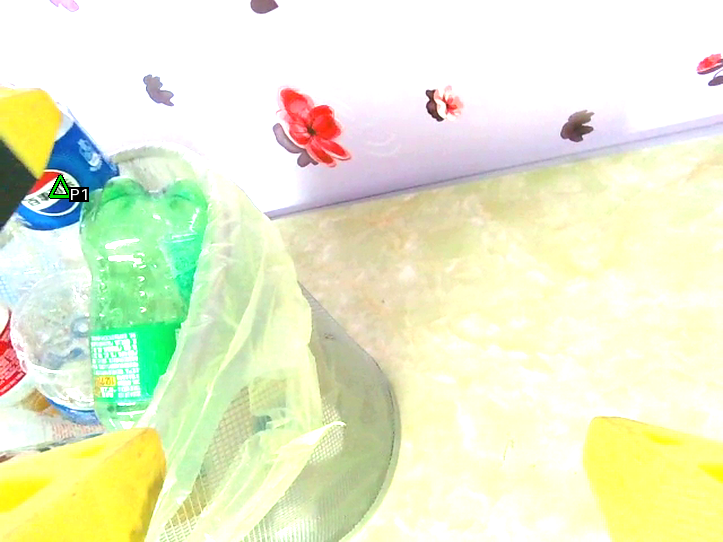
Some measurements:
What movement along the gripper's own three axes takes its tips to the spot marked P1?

left: 15.3 cm, then up: 2.0 cm, then forward: 14.4 cm

